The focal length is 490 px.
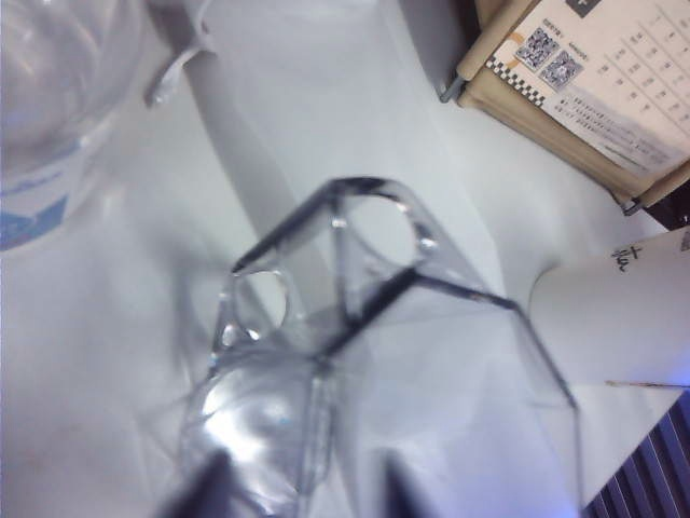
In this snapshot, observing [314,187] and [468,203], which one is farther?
[468,203]

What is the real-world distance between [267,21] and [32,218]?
0.14 m

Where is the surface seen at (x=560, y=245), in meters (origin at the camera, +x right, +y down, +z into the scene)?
(0.132, -0.010, 0.314)

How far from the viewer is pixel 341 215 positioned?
0.23 meters

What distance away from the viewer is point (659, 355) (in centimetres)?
22.5

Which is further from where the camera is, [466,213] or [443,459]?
[466,213]

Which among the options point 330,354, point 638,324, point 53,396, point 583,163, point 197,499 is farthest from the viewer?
point 583,163

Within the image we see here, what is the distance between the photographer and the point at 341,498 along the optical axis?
0.20m

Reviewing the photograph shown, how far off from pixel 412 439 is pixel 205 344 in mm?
103

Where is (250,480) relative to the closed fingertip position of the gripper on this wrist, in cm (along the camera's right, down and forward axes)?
(-2.9, 4.4, 8.7)

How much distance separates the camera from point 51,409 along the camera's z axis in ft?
0.48

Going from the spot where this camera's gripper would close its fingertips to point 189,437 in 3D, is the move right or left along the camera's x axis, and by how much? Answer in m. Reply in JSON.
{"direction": "left", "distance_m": 0.047}

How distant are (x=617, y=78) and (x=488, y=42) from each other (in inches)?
3.20

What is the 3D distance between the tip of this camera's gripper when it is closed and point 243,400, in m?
0.10

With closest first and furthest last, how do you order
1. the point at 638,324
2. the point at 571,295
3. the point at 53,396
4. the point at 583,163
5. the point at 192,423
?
the point at 53,396, the point at 192,423, the point at 638,324, the point at 571,295, the point at 583,163

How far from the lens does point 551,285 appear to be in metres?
0.28

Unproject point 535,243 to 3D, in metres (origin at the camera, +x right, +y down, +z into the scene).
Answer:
(0.111, -0.010, 0.301)

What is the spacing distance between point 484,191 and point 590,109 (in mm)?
81

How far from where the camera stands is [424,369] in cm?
23.2

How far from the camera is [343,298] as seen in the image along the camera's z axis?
218 millimetres

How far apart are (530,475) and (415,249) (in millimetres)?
131

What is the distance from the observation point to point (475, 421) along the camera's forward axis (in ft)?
0.79

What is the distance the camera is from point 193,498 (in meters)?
0.08

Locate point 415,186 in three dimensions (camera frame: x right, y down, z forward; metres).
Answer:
(0.032, -0.039, 0.255)

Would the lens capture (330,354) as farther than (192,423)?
Yes

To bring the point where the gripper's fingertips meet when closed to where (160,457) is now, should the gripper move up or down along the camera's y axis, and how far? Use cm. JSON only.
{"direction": "down", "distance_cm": 2.6}
